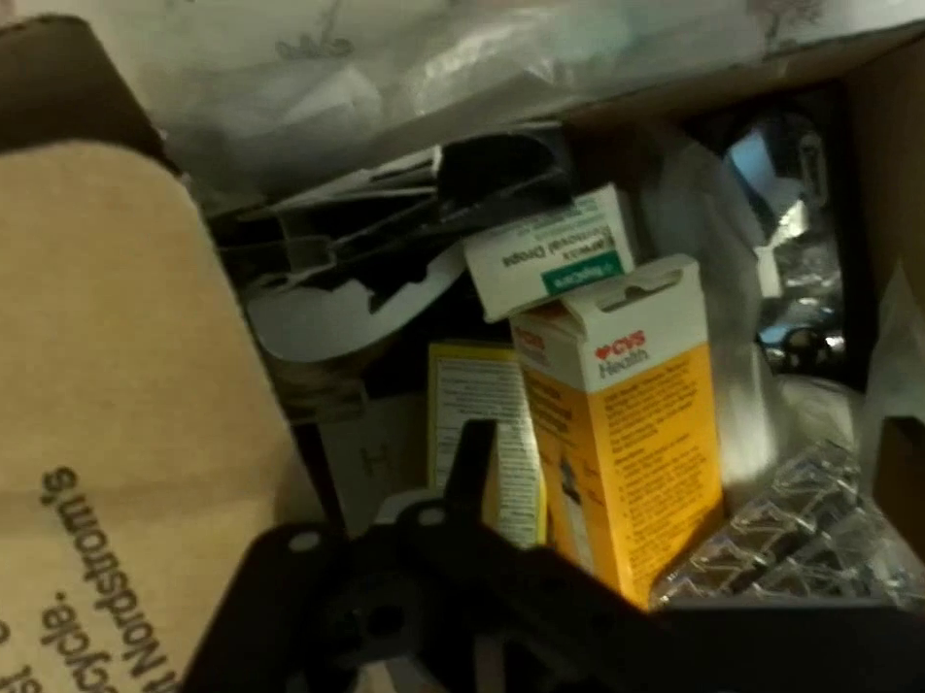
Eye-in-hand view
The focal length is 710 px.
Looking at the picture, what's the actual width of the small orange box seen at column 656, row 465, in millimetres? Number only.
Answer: 59
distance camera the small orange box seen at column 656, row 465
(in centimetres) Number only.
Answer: 22.0
